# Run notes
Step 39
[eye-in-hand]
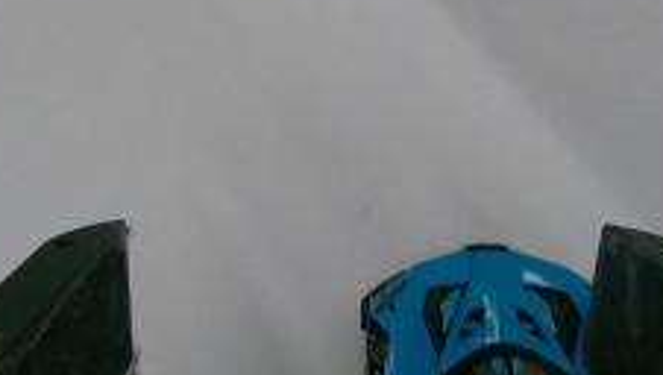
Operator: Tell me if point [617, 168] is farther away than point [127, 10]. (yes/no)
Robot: no
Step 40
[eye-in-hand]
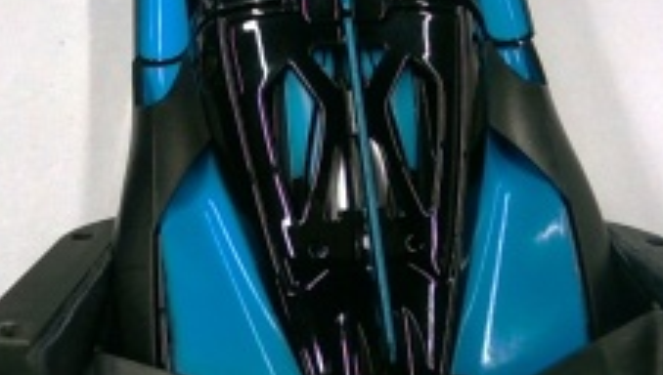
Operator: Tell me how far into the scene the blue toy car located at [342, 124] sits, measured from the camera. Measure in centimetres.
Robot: 7.8 centimeters
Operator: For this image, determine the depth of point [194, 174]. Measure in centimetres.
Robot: 7.7 centimeters
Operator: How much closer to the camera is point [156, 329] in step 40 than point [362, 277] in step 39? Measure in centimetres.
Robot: 11.4 centimeters
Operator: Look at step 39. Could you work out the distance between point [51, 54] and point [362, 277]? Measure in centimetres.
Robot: 14.1 centimeters
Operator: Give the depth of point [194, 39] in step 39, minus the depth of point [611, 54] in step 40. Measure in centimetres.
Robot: 10.2 centimeters
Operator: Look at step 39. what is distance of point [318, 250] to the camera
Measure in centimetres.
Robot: 18.9 centimeters
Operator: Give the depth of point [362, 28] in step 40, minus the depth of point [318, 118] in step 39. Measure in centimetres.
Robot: -13.0 centimeters
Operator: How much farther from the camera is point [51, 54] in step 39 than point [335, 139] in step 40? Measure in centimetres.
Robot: 15.1 centimeters
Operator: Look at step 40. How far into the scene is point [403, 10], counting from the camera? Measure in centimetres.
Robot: 8.3 centimeters
